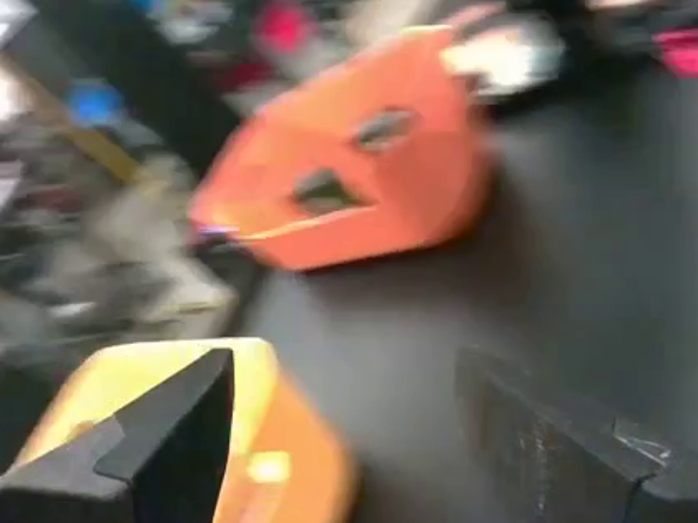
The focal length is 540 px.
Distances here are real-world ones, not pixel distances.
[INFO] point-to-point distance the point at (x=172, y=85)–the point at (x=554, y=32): 102.8 inches
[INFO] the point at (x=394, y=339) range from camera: 17.5 inches
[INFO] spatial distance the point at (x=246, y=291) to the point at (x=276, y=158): 6.4 inches
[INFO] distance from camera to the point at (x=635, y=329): 13.0 inches
